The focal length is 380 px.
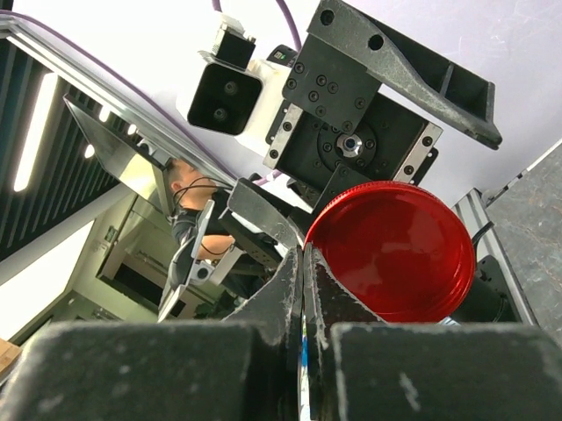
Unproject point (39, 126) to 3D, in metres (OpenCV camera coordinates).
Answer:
(-1.872, -0.652, 3.078)

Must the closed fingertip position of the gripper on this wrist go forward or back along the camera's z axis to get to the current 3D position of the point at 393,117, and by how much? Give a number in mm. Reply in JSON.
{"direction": "forward", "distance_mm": 75}

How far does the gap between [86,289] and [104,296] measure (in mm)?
234

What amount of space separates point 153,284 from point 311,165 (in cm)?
540.4

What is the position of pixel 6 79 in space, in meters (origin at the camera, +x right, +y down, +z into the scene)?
(-1.808, -0.869, 2.636)

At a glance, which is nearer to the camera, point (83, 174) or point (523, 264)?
point (523, 264)

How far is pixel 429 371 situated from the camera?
31 millimetres

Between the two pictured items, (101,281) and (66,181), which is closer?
(66,181)

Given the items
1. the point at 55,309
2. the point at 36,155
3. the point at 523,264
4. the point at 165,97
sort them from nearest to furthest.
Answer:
1. the point at 523,264
2. the point at 165,97
3. the point at 36,155
4. the point at 55,309

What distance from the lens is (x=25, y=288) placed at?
4.26 m

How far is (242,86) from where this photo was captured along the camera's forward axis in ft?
0.79

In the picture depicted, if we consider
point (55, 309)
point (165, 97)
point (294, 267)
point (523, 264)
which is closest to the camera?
point (294, 267)

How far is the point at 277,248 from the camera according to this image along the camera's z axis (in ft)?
1.93

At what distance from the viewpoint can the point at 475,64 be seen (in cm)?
60.1

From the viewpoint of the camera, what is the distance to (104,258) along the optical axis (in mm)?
5088

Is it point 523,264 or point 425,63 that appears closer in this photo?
point 425,63

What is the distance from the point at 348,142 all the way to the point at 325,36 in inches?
2.64

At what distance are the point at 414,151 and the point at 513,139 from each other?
0.54 meters

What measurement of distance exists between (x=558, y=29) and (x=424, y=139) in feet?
1.73

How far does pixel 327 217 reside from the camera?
0.475ft

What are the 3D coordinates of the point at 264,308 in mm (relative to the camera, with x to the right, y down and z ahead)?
(-4, 23, 88)

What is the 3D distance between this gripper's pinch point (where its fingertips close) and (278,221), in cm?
7.9

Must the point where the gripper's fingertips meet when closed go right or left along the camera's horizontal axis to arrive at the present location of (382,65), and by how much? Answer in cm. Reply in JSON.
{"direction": "right", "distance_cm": 3.8}

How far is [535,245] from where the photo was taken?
0.47 meters

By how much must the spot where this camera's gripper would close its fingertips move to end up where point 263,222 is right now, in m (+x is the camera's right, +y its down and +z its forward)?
(-0.020, -0.010, 0.085)

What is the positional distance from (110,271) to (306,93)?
5459 mm

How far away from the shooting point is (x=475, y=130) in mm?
133
